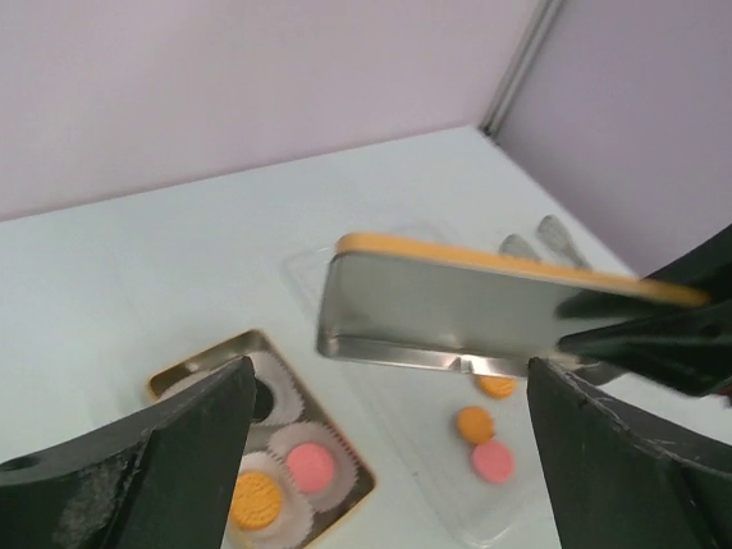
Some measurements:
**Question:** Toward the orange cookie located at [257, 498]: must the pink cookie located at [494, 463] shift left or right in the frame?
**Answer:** left

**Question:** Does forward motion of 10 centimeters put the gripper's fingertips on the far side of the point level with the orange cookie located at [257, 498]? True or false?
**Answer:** true

